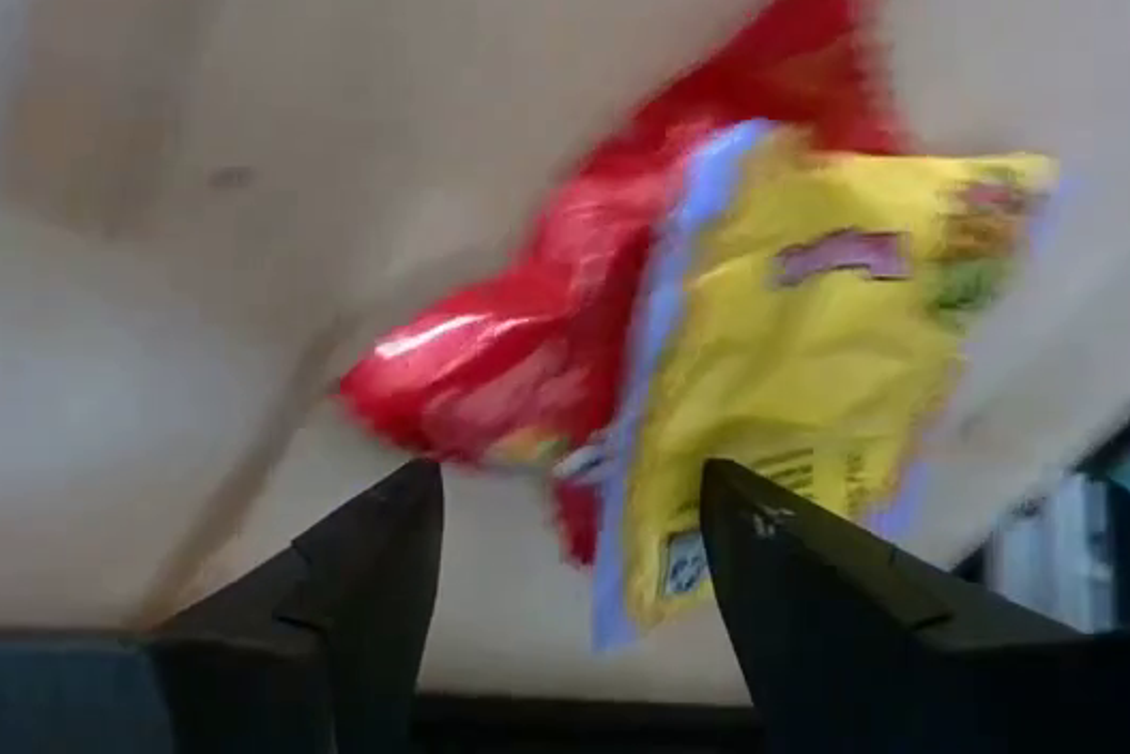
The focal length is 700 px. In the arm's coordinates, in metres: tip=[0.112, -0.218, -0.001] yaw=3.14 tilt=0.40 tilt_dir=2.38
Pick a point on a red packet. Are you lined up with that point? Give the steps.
Red packet: at (512, 358)
Going straight down, the gripper lands at: (580, 495)
Offset right in the picture ~ -0.010 m
Offset up in the picture ~ 0.026 m
Picture right, in the arm's axes = (cos(yaw), sin(yaw)) = (cos(3.14), sin(3.14)) = (-1.000, 0.002)
Picture up, in the arm's axes = (-sin(yaw), cos(yaw)) = (-0.002, -1.000)
Move = offset right * picture right + offset up * picture up = -0.010 * (-1.000, 0.002) + 0.026 * (-0.002, -1.000) = (0.010, -0.026) m
Goal = tip + move = (0.112, -0.218) + (0.010, -0.026) = (0.122, -0.244) m
Distance to move = sqrt(0.010**2 + (-0.026)**2) = 0.028 m
Lined up (within 0.02 m)? 0.028 >= 0.02, so no
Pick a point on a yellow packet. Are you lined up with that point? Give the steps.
Yellow packet: at (814, 324)
Going straight down, the gripper lands at: (580, 495)
Offset right in the picture ~ 0.032 m
Offset up in the picture ~ 0.028 m
Picture right, in the arm's axes = (cos(yaw), sin(yaw)) = (cos(3.14), sin(3.14)) = (-1.000, 0.002)
Picture up, in the arm's axes = (-sin(yaw), cos(yaw)) = (-0.002, -1.000)
Move = offset right * picture right + offset up * picture up = 0.032 * (-1.000, 0.002) + 0.028 * (-0.002, -1.000) = (-0.032, -0.028) m
Goal = tip + move = (0.112, -0.218) + (-0.032, -0.028) = (0.080, -0.246) m
Distance to move = sqrt((-0.032)**2 + (-0.028)**2) = 0.043 m
Lined up (within 0.02 m)? 0.043 >= 0.02, so no
